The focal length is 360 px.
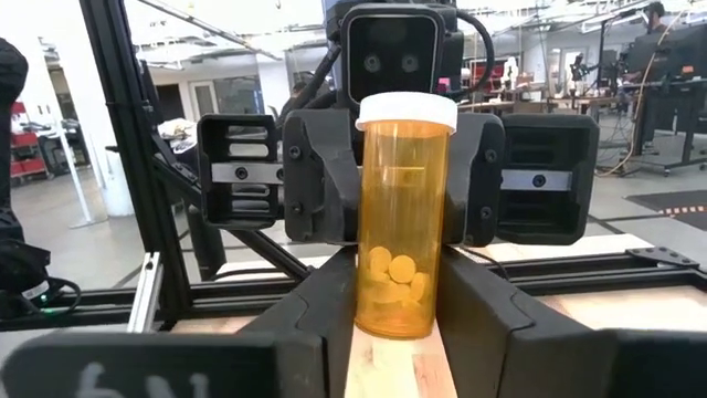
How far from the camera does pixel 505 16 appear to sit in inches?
190.76

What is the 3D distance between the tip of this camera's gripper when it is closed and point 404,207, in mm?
23

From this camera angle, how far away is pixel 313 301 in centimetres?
7.0

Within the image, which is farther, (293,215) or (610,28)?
(610,28)

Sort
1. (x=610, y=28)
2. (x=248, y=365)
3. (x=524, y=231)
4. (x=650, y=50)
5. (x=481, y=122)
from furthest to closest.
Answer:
(x=610, y=28)
(x=650, y=50)
(x=524, y=231)
(x=481, y=122)
(x=248, y=365)

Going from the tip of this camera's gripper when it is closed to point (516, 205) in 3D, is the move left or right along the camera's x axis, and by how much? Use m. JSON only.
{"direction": "right", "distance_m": 0.067}

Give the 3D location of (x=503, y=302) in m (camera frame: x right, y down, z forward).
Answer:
(0.028, 0.020, 0.069)

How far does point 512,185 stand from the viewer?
0.167 metres

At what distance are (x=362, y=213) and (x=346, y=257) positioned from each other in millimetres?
13

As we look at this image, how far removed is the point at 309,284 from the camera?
7.8cm

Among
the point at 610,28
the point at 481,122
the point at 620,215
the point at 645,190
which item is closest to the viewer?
the point at 481,122

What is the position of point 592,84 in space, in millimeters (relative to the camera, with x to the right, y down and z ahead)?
(2886, -1432, 4349)

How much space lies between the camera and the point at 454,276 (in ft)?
0.287

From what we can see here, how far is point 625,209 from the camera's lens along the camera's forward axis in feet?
9.613

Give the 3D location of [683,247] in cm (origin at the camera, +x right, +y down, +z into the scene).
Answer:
(211.0, 29.9, 229.1)

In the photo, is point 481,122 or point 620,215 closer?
point 481,122

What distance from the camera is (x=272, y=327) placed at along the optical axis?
0.059 meters

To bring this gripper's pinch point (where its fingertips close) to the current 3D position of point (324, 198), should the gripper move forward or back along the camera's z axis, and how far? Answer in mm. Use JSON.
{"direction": "forward", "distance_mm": 38}

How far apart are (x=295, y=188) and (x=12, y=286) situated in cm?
60.0

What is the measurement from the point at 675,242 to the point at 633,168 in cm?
187.3

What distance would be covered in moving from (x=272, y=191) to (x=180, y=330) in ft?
1.349

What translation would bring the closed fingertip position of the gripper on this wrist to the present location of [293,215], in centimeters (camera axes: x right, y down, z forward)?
(-3.9, -1.2, 4.9)

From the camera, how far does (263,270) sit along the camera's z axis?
601 millimetres

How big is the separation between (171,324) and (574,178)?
0.533 m

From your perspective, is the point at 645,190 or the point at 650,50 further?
the point at 650,50

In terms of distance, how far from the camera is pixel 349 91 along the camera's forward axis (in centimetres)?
17.7

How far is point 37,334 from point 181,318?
195mm
